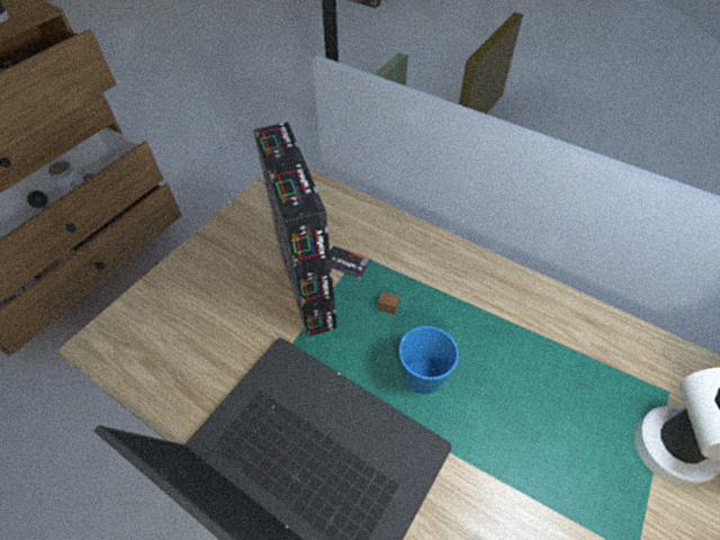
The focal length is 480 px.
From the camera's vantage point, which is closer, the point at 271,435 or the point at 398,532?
the point at 398,532

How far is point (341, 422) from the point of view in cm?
74.4

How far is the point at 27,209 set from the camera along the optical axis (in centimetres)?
151.1

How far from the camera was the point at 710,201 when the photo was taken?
812mm

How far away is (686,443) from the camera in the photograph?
0.65 metres

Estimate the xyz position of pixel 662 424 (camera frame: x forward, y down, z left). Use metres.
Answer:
(0.714, 0.231, -0.451)

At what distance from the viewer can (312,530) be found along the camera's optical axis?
2.144 feet

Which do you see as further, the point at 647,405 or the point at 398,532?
the point at 647,405

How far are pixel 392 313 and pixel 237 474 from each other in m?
0.37

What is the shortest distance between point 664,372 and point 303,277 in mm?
624

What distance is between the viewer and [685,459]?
26.52 inches

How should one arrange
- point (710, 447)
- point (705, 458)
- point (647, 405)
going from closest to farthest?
point (710, 447), point (705, 458), point (647, 405)

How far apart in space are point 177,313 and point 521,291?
64.5 centimetres

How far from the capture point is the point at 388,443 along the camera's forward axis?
72.3 centimetres

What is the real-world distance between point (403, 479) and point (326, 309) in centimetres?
28.7

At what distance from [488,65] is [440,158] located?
3.975 feet

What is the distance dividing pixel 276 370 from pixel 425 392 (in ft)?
0.82

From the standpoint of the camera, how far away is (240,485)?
69.0 centimetres

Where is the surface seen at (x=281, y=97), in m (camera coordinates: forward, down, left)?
(2.482, -0.897, 0.406)

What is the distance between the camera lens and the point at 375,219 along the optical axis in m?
1.02

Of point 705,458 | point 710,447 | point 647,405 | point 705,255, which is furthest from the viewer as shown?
point 705,255

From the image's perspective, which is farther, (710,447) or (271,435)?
(271,435)

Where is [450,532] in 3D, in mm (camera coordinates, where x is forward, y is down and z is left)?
(661, 364, -125)
